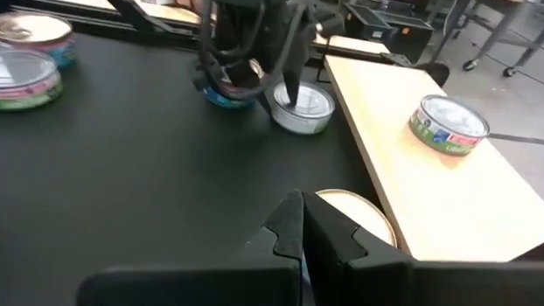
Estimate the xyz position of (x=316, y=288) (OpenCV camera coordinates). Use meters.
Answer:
(0.013, 0.040, 0.083)

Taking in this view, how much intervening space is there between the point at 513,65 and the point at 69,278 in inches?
180.78

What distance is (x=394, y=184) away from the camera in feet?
0.937

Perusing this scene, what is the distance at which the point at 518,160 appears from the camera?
199.6 centimetres

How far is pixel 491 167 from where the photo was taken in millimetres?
337

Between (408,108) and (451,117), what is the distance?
0.231 feet

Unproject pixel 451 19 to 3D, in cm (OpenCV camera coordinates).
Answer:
(199.5, -148.1, 312.1)

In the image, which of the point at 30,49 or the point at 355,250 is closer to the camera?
the point at 355,250

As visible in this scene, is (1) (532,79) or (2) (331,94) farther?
(1) (532,79)

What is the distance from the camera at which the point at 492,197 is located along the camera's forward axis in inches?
11.78

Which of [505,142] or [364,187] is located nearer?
[364,187]

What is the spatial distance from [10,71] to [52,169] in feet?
0.446

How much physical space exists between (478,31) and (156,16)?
4190 millimetres

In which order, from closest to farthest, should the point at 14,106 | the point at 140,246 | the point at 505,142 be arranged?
the point at 140,246
the point at 14,106
the point at 505,142

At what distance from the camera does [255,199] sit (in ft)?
0.964

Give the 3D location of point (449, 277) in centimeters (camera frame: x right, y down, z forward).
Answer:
(2.2, 1.5, 3.4)

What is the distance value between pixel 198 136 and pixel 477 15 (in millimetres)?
4184

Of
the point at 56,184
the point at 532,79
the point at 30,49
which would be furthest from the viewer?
the point at 532,79

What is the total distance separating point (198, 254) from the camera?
0.791 feet

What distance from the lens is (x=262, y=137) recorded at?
366mm

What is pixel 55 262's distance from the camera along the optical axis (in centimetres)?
21.6

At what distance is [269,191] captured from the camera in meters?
0.304

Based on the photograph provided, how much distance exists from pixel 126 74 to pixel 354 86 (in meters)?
0.332
